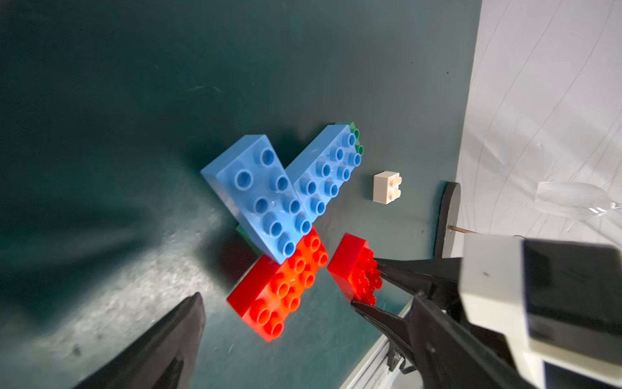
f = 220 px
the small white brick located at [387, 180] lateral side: right
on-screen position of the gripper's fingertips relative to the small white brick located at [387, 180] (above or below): below
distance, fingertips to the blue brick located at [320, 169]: 3 inches
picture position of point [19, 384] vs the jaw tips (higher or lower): lower
